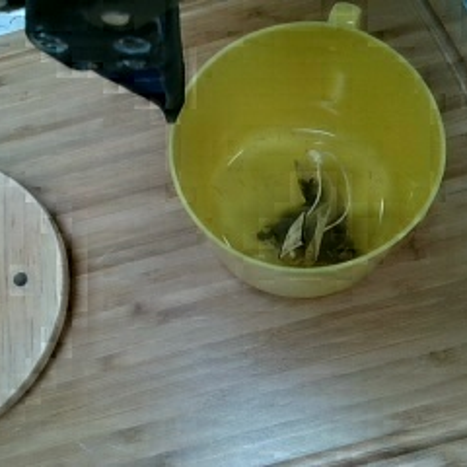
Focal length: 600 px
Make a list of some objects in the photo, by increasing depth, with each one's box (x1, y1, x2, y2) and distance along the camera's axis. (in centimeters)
1. dried tea leaves: [257, 150, 356, 267], 28.0 cm
2. yellow cup: [169, 4, 446, 298], 28.9 cm

